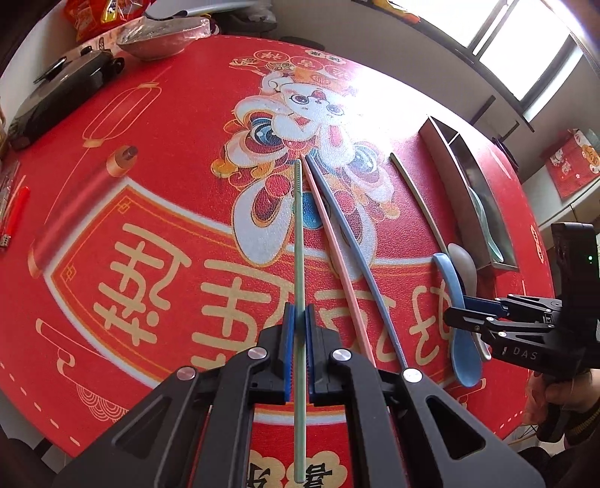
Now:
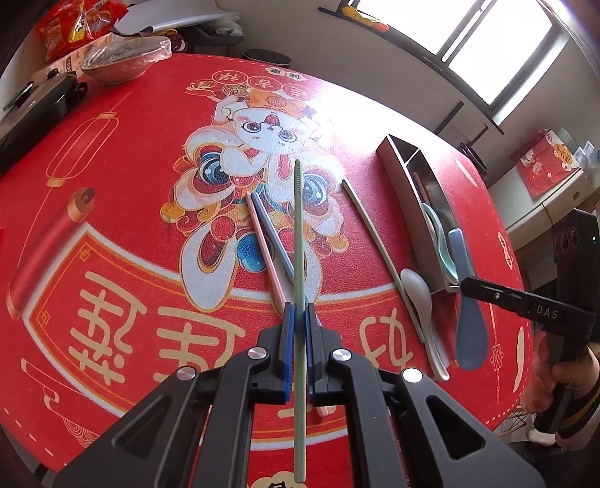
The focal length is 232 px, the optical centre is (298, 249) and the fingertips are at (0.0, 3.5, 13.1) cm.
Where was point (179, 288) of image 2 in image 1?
[230, 240]
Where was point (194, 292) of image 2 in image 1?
[246, 246]
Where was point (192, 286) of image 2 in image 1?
[244, 239]
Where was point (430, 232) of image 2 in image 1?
[476, 210]
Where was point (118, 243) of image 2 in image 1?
[163, 196]
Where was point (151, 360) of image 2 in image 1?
[191, 317]
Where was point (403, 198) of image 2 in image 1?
[447, 177]
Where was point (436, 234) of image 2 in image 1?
[479, 214]
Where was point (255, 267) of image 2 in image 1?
[311, 225]
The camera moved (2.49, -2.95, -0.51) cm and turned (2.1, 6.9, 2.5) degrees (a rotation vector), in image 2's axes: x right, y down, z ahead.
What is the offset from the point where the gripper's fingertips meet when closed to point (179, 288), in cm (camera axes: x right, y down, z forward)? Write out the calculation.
Match in image 1: (230, 240)
Lens distortion: too large to triangulate
Depth ≈ 17.2 cm
Right of the camera ≈ -9.8 cm
Down from the camera ≈ 3.2 cm
From the fingertips = (right, down, depth) - fingertips = (-9.8, 3.2, 17.2) - (0.0, 3.5, 13.1) = (-9.8, -0.3, 4.1) cm
Between the fingers? no
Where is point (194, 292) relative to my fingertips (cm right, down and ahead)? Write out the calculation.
Match in image 1: (246, 246)
Lens distortion: too large to triangulate
Depth ≈ 17.5 cm
Right of the camera ≈ -8.5 cm
Down from the camera ≈ 3.5 cm
From the fingertips = (right, down, depth) - fingertips = (-8.5, 3.5, 17.5) - (0.0, 3.5, 13.1) = (-8.5, 0.0, 4.4) cm
Between the fingers? no
